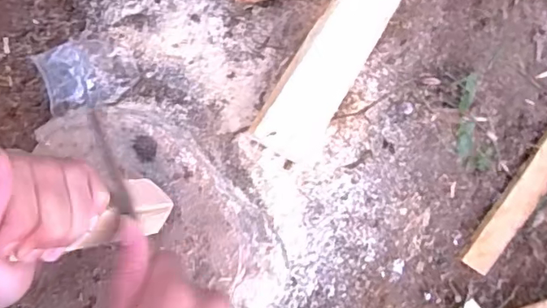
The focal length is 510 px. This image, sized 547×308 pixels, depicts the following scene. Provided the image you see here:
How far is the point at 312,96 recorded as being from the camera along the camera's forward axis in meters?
0.530

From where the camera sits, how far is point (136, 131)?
383 millimetres

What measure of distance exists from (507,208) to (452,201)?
77mm

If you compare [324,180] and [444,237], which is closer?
[324,180]

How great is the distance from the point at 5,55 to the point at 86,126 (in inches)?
9.26

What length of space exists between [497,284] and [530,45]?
1.012 feet

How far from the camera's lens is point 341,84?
1.781 feet

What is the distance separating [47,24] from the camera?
55.0 cm

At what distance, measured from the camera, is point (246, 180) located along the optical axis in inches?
21.19

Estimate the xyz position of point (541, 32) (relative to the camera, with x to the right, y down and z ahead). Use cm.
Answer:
(31.3, -14.2, 60.7)

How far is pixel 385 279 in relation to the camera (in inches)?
23.11

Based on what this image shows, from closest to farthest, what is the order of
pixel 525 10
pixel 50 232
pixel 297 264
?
pixel 50 232, pixel 297 264, pixel 525 10

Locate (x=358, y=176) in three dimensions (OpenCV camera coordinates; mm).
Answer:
(92, 25, 560)

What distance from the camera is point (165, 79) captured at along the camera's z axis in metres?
0.549

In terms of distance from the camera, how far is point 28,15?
1.842 feet

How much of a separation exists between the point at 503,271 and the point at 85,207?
23.04 inches

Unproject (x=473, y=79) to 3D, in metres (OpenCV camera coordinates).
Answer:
(0.225, -0.085, 0.585)

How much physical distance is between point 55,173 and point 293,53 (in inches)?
13.27

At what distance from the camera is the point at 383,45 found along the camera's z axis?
1.854 ft

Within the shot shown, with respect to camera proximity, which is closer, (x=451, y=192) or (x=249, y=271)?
(x=249, y=271)

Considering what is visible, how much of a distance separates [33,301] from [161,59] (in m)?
0.281

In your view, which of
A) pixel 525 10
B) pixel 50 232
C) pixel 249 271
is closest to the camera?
pixel 50 232

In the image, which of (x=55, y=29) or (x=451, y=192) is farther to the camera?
(x=451, y=192)
